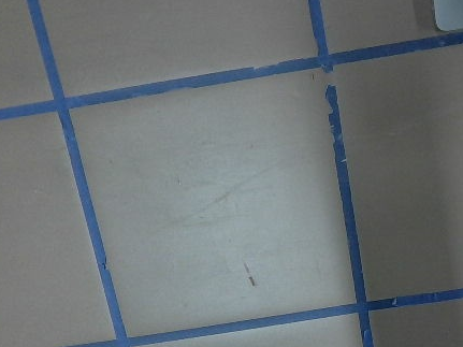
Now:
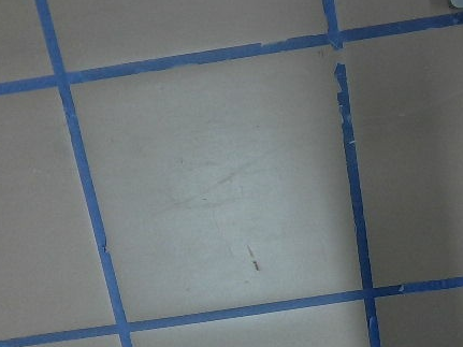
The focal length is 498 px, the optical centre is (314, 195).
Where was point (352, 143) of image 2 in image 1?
[344, 161]
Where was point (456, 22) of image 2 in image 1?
[442, 43]
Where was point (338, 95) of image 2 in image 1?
[330, 115]
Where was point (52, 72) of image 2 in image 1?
[51, 97]
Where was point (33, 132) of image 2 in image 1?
[34, 155]
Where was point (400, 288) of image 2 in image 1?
[393, 301]
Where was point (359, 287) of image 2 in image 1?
[353, 301]
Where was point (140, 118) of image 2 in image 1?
[137, 140]
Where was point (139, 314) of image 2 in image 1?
[139, 329]
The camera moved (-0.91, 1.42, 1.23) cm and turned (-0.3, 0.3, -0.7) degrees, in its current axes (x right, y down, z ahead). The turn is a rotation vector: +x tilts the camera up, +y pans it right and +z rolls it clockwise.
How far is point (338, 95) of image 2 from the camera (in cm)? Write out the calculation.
Same point in image 1: (330, 115)
Lens distortion: small
Without the rotation = (330, 115) rotated by (0.3, -0.3, 0.7) degrees = (328, 113)
Shift in y = 113 − 95 = 18 px
Pixels from centre = 113 − 195 = -82 px
Depth = (focal length × move down − pixels from centre × move ahead) ÷ shift = (498 × 1.42 − (-82) × 1.23) ÷ 18 = (707.16 − (-100.86)) ÷ 18 = 808.02 ÷ 18 = 44.9 cm
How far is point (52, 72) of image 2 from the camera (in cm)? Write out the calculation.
Same point in image 1: (51, 97)
Lens distortion: small
Without the rotation = (51, 97) rotated by (0.3, -0.3, 0.7) degrees = (49, 91)
Shift in y = 91 − 72 = 19 px
Pixels from centre = 91 − 195 = -104 px
Depth = (focal length × move down − pixels from centre × move ahead) ÷ shift = (498 × 1.42 − (-104) × 1.23) ÷ 19 = (707.16 − (-127.92)) ÷ 19 = 835.08 ÷ 19 = 44.0 cm
